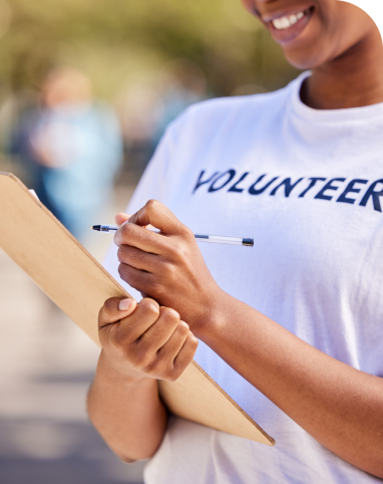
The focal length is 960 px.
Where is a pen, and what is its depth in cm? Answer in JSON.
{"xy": [198, 237], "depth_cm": 82.9}
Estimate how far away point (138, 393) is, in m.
0.906
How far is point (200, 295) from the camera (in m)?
0.780
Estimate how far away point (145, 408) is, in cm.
92.3
